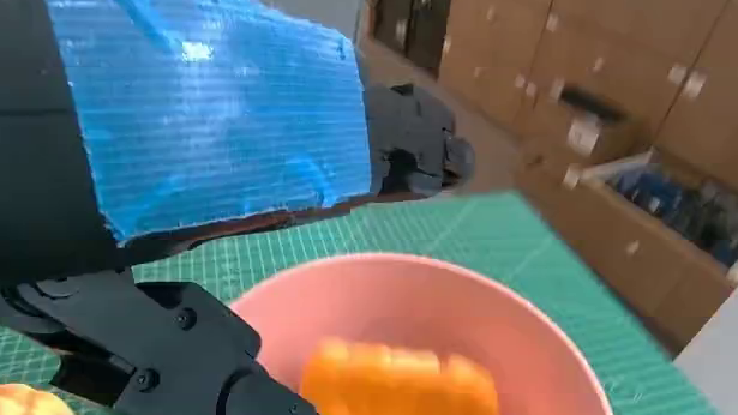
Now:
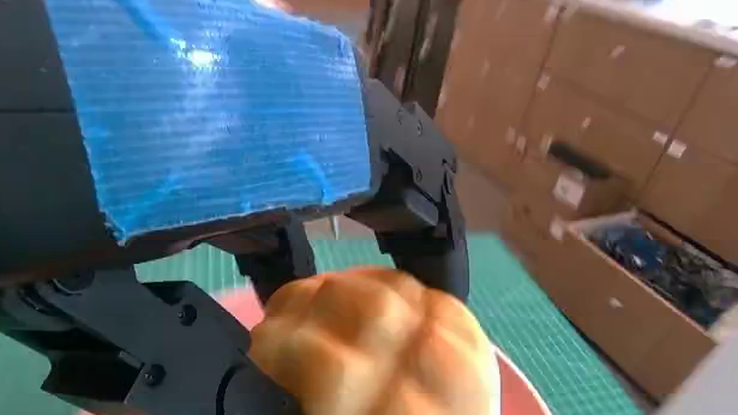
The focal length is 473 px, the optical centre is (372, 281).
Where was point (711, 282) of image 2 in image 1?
[730, 222]
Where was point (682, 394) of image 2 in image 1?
[704, 334]
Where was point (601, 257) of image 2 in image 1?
[617, 203]
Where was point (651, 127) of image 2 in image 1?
[667, 64]
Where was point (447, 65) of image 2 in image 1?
[449, 13]
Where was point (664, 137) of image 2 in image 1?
[681, 73]
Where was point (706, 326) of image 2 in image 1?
[727, 266]
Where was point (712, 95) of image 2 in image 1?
[733, 23]
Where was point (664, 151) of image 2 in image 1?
[681, 88]
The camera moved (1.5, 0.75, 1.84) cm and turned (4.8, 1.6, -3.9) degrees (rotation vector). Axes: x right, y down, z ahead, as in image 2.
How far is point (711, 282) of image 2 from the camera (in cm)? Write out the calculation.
Same point in image 1: (730, 222)
Lens distortion: small
Without the rotation = (730, 222) rotated by (-4.8, -1.6, 3.9) degrees = (710, 286)
Disparity in y = 286 - 282 = 4 px, too small to triangulate
Depth: about 135.7 cm
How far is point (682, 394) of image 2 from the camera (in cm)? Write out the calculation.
Same point in image 1: (704, 334)
Lens distortion: small
Without the rotation = (704, 334) rotated by (-4.8, -1.6, 3.9) degrees = (684, 395)
Disparity in x = 684 - 682 = 2 px, too small to triangulate
Depth: about 89.8 cm
